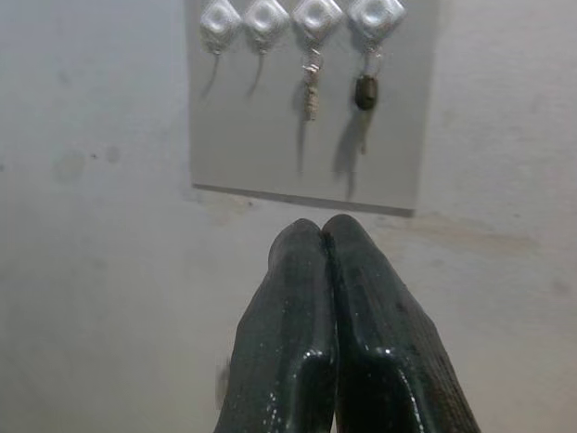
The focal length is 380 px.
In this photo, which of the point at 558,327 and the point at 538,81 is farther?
the point at 558,327

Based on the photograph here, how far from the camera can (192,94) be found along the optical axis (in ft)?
1.572

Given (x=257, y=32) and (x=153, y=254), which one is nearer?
(x=257, y=32)

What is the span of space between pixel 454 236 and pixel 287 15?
299 millimetres

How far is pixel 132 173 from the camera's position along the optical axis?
55.6cm

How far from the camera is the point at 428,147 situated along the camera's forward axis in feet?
1.260

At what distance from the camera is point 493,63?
347 mm

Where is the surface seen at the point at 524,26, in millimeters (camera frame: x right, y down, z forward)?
(212, -170, 332)

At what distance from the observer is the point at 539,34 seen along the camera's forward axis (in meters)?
0.330

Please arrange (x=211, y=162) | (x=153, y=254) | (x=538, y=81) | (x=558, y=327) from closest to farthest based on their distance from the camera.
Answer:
(x=538, y=81)
(x=558, y=327)
(x=211, y=162)
(x=153, y=254)

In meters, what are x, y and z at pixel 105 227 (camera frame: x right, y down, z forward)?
(-0.298, 0.017, 0.608)

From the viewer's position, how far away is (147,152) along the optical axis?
53.4 centimetres

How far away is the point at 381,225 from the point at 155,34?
37.5 cm

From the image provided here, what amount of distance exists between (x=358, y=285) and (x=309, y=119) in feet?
1.228

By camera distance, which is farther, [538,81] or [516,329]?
[516,329]

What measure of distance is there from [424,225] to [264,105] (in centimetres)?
22.7

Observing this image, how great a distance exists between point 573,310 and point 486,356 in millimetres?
100

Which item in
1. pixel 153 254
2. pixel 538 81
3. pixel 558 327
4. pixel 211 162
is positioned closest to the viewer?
pixel 538 81

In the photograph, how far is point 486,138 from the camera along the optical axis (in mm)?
364

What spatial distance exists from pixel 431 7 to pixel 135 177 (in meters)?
0.438

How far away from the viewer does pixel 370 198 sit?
0.419 m

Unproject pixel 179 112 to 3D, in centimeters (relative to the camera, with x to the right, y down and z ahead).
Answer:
(-14.5, -13.7, 49.5)

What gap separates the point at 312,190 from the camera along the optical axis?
443 mm
